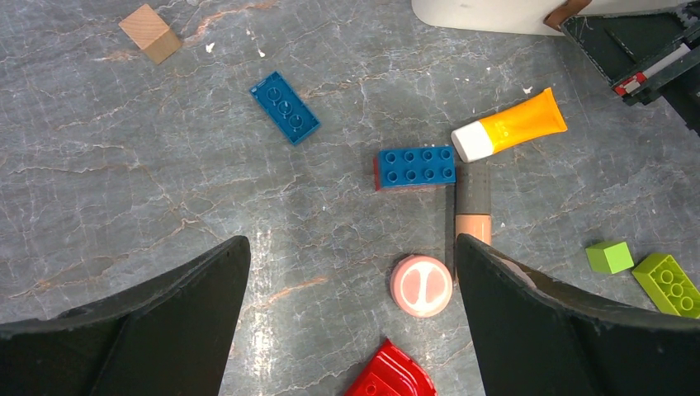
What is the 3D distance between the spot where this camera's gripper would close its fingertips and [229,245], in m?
0.048

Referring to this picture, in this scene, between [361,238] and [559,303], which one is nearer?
[559,303]

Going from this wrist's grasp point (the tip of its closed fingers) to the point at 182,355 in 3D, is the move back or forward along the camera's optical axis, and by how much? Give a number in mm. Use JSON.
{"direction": "back", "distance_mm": 60}

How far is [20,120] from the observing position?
307mm

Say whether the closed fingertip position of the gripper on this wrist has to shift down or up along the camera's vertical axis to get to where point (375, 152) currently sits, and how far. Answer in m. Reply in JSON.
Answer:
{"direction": "up", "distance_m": 0.063}

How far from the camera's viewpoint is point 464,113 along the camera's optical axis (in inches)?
13.89

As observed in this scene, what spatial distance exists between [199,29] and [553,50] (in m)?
0.355

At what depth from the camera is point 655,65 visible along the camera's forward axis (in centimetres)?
26.9

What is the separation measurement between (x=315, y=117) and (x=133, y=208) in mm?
179

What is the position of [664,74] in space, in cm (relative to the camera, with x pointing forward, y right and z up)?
(26.6, 23.2, 9.4)

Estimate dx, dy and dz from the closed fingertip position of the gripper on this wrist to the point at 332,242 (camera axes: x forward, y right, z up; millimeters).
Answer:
(179, -19, -21)

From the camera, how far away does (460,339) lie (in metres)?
0.333

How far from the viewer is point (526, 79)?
1.193 feet

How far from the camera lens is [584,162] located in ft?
1.191

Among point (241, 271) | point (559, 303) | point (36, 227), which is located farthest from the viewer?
point (36, 227)

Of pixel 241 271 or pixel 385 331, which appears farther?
pixel 385 331

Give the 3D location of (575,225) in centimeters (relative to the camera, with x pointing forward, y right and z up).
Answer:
(35.6, 22.2, -2.7)

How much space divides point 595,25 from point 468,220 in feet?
0.670

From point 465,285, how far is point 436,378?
235mm

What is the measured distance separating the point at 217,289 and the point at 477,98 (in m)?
0.322

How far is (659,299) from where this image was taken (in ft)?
1.131

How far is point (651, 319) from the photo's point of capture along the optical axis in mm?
64

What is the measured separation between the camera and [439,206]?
0.342 meters

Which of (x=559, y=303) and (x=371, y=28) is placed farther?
(x=371, y=28)

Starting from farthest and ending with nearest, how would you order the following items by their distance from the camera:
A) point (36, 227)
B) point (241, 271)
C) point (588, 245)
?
point (588, 245)
point (36, 227)
point (241, 271)

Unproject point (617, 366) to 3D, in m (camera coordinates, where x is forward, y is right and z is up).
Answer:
(0.059, 0.044, -0.028)

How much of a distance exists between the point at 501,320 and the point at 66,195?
0.358m
